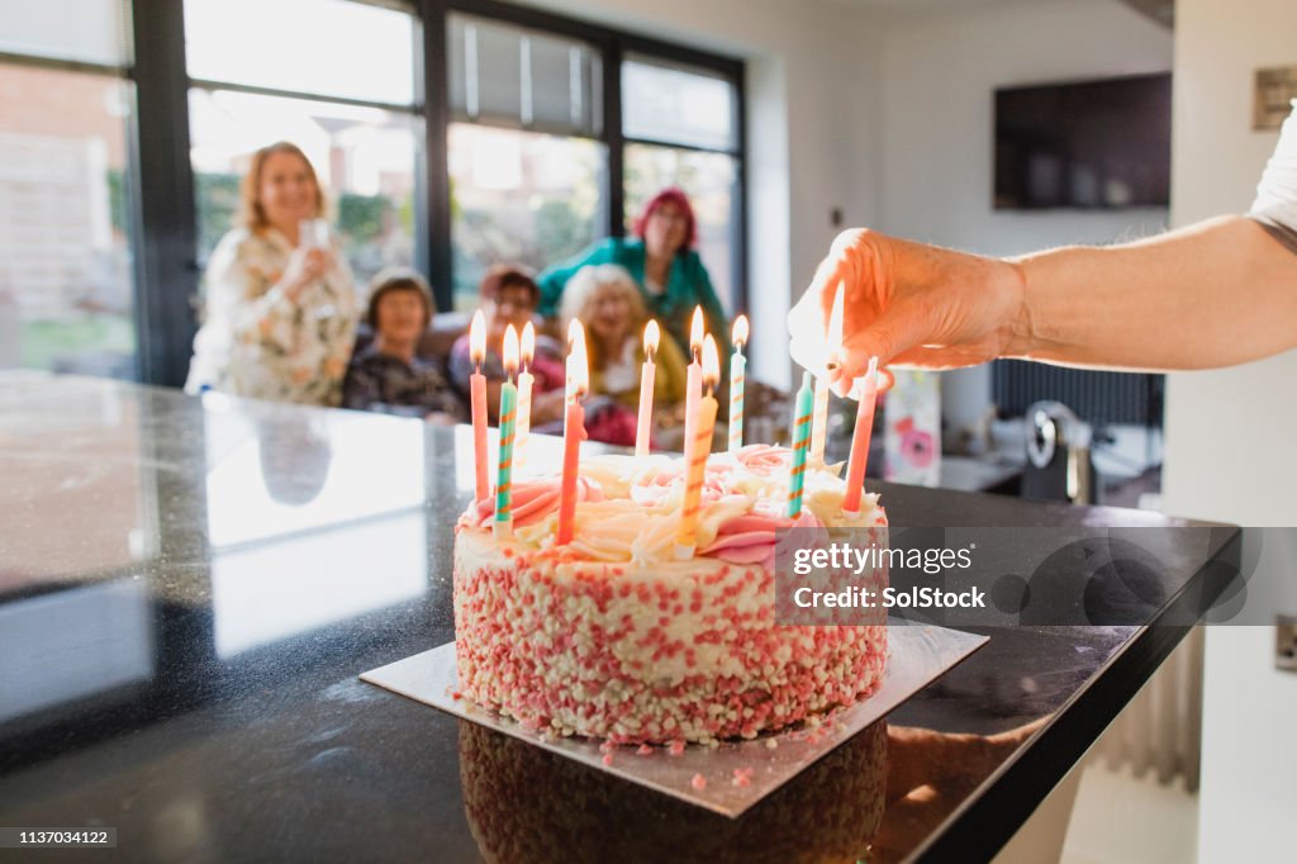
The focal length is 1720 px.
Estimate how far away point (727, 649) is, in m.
0.771
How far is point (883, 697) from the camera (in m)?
0.816
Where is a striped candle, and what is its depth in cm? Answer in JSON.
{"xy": [699, 452], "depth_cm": 75.7}
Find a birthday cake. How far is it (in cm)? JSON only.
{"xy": [656, 604], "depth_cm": 76.0}
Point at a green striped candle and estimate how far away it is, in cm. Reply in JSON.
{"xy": [507, 441], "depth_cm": 78.0}
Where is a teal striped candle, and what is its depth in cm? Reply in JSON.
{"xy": [801, 445], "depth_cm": 77.9}
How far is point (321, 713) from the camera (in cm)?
80.4
